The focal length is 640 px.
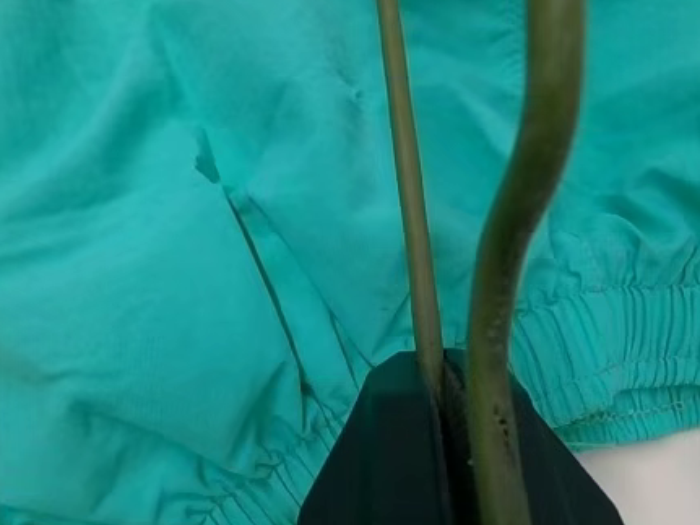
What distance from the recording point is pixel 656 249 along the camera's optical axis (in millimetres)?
118

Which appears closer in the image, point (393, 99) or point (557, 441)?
point (557, 441)

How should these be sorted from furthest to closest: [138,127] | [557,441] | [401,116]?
[138,127] → [401,116] → [557,441]

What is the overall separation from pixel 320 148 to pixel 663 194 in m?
0.064

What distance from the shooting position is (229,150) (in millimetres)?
118

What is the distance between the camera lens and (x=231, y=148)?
118mm

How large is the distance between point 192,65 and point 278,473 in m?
0.075

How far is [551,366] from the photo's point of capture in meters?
0.113

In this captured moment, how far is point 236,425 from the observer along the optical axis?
0.101m

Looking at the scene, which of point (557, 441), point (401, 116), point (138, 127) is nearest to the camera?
point (557, 441)

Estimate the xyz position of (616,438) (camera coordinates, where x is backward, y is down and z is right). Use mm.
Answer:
(-117, 33, 50)

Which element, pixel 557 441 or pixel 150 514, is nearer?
pixel 557 441

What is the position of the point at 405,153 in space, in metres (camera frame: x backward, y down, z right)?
(-0.093, -0.015, 0.008)

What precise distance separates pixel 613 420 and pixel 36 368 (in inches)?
4.00

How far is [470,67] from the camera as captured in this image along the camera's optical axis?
0.123m

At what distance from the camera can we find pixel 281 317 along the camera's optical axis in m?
0.108

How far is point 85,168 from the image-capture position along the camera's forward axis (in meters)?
0.122

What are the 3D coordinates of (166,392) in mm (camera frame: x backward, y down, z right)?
(-99, 20, -28)

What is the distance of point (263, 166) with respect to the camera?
0.115m

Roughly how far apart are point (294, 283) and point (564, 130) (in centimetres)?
6.3

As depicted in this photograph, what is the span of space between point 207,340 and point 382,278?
0.030 meters

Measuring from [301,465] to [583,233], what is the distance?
6.7cm
